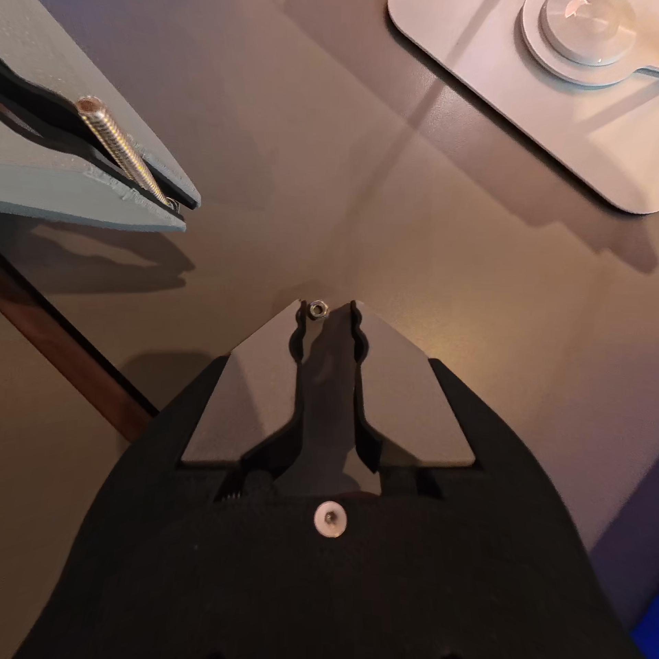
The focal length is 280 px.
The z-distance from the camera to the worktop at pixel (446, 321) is 0.159 m.
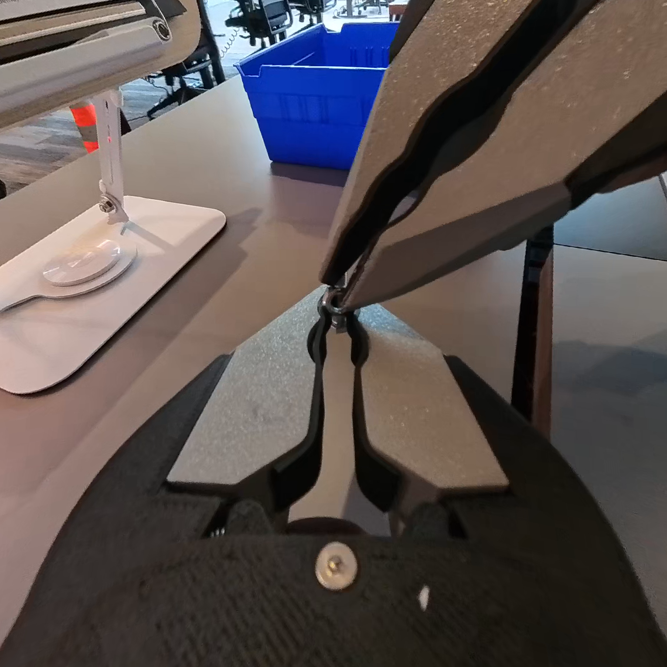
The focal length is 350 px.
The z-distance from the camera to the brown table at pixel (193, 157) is 0.464 m.
